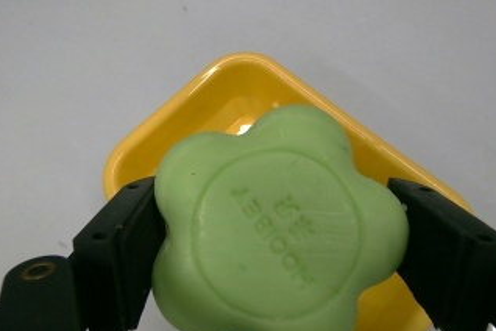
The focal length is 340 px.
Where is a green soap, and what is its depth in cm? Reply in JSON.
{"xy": [287, 236], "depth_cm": 6.9}
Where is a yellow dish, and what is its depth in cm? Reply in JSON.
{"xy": [245, 85], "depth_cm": 15.9}
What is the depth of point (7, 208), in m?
0.171
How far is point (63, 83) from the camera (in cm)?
19.6
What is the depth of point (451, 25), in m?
0.194
